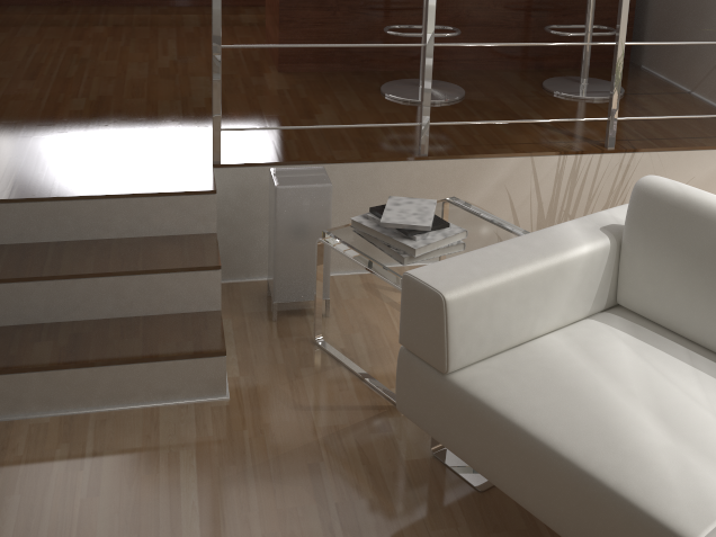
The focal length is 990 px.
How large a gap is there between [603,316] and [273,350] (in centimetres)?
110

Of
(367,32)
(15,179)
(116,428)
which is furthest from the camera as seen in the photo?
(367,32)

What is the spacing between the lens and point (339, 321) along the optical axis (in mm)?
3440

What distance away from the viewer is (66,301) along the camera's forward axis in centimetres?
306

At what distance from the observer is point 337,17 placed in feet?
15.1

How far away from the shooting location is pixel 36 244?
321 centimetres

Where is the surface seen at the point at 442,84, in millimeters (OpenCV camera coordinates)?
(391, -840, 4495)

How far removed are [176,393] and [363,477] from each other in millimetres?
627

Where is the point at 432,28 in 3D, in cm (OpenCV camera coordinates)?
(26, -85, 344)

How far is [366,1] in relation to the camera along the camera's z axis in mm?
4609

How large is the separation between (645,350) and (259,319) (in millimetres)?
1407

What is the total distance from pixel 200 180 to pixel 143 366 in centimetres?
70

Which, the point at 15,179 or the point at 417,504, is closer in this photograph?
the point at 417,504

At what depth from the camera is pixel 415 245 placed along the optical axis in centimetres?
290

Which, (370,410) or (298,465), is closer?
(298,465)

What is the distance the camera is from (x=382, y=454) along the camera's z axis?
2791 mm

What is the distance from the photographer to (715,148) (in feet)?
12.6

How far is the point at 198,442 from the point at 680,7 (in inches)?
125

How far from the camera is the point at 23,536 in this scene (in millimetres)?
2494

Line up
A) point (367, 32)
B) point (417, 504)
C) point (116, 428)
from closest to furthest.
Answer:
point (417, 504)
point (116, 428)
point (367, 32)

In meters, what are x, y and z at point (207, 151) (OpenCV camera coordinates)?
(-0.55, -0.42, 3.61)

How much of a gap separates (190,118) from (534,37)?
1.88 metres

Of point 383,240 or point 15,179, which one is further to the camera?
point 15,179
